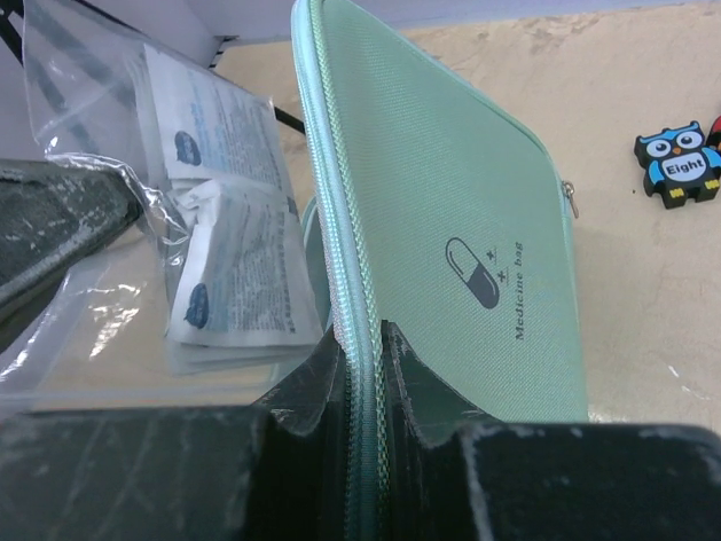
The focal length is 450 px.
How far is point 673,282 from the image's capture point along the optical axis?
345 mm

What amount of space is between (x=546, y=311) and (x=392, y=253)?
4.45 inches

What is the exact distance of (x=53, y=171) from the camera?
0.341 ft

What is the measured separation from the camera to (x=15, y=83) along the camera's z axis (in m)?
0.572

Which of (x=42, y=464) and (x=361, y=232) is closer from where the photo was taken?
(x=42, y=464)

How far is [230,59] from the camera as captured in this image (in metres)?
0.741

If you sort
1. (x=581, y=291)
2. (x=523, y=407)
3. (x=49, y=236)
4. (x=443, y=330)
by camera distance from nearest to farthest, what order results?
(x=49, y=236), (x=443, y=330), (x=523, y=407), (x=581, y=291)

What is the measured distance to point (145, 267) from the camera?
4.49 inches

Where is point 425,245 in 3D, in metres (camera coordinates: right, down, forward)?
(0.024, -0.009, 0.168)

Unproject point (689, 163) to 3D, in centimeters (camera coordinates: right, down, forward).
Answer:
(26.9, -8.8, 35.9)

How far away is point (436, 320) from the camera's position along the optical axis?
0.162 metres

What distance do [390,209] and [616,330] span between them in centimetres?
27.9

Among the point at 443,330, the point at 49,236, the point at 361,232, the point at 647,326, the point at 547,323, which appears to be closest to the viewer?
the point at 49,236

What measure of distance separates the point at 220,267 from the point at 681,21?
53.3cm

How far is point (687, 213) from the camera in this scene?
36.1 centimetres

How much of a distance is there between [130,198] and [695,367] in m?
0.374

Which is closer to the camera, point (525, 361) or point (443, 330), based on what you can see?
point (443, 330)

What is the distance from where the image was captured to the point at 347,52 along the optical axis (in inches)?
6.68

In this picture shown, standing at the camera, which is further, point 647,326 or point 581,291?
point 581,291

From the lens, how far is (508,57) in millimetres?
505

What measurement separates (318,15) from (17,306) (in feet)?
0.439

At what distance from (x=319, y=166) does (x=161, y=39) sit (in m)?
0.757

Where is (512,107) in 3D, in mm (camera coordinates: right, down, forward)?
(162, -173, 476)
